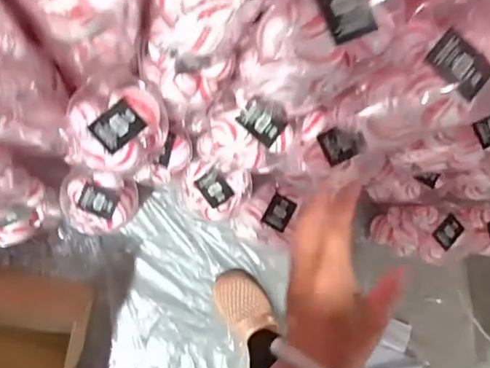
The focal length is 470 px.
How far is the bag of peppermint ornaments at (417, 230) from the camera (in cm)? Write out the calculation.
Endpoints: (373, 218), (462, 241)
Real size ~ 20.0 cm
Size in pixels = sqrt((462 - 373)**2 + (241 - 218)**2) = 92 px
Depth = focal length * real size / size in pixels = 470 * 20.0 / 92 = 102.2 cm
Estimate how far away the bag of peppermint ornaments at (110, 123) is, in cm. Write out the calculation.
Endpoints: (66, 127), (169, 126)
Real size ~ 14.0 cm
Size in pixels = sqrt((169 - 66)**2 + (127 - 126)**2) = 103 px
Depth = focal length * real size / size in pixels = 470 * 14.0 / 103 = 63.9 cm
